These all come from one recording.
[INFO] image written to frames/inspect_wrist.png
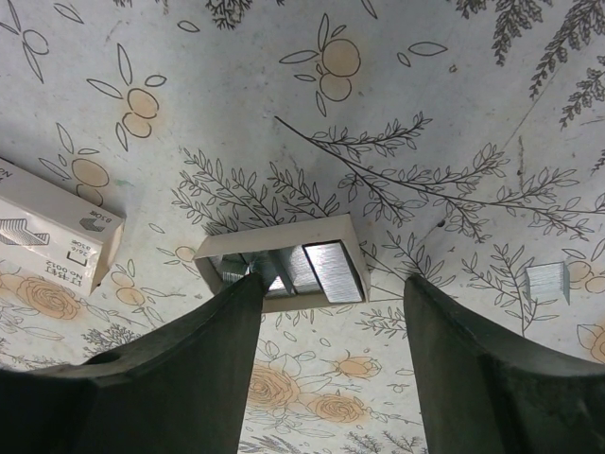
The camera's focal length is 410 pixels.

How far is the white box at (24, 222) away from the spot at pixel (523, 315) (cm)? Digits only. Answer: 18.0
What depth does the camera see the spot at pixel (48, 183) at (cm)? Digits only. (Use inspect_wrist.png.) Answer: 14.9
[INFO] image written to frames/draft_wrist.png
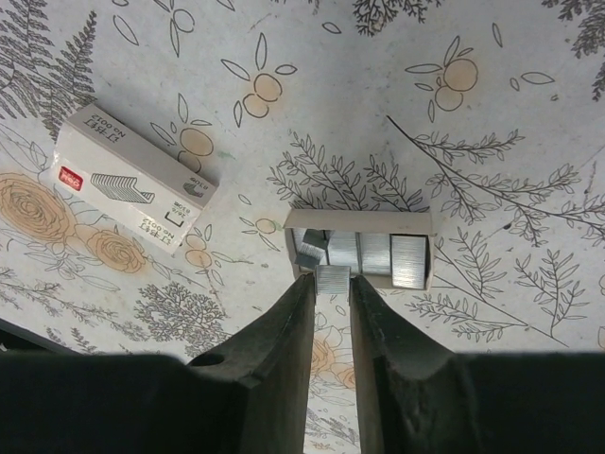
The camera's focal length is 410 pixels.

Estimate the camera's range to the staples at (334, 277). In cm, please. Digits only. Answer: 15.4
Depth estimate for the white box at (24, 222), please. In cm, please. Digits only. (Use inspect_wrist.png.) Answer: 14.2
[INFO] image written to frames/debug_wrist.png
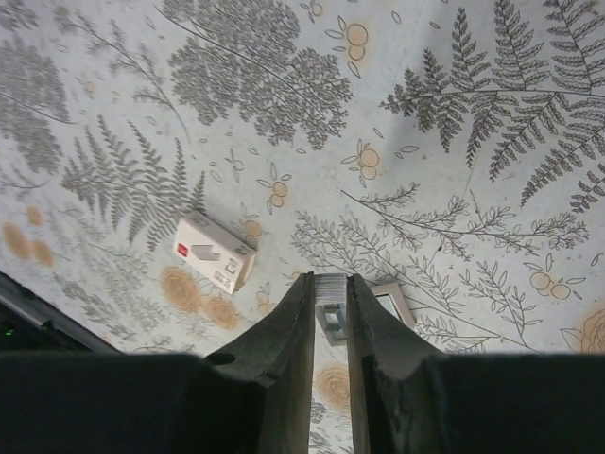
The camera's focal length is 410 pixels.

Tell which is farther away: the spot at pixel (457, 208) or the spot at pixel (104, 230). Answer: spot at pixel (104, 230)
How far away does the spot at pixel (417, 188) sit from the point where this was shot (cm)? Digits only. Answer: 20.7
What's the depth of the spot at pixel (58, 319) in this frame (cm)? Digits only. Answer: 44.3
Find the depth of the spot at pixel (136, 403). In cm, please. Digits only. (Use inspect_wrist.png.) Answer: 5.9
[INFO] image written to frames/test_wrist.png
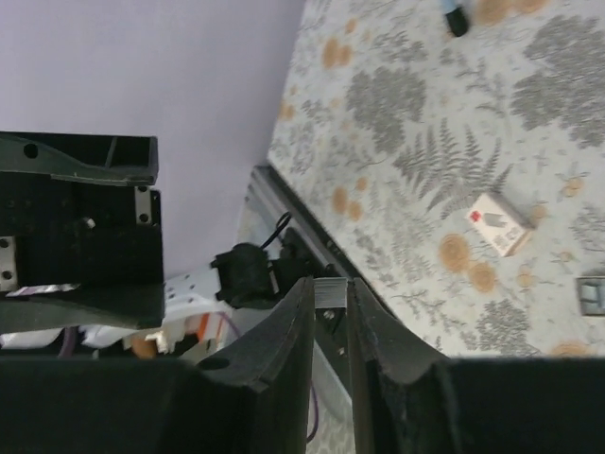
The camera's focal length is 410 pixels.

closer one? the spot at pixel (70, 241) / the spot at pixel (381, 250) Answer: spot at pixel (70, 241)
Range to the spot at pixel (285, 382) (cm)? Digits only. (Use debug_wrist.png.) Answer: 6.0
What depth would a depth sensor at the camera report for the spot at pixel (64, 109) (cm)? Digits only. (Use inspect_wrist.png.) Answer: 13.2
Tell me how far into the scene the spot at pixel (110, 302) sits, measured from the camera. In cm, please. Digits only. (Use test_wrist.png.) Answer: 24.1
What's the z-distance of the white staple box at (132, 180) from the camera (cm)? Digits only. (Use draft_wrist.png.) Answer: 15.2
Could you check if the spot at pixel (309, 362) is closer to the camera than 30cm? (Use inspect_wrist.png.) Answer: yes
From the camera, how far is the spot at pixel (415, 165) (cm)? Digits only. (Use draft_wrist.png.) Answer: 14.1
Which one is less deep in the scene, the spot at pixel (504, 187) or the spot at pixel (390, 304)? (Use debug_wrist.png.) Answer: spot at pixel (504, 187)
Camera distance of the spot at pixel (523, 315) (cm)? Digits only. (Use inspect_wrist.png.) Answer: 14.8
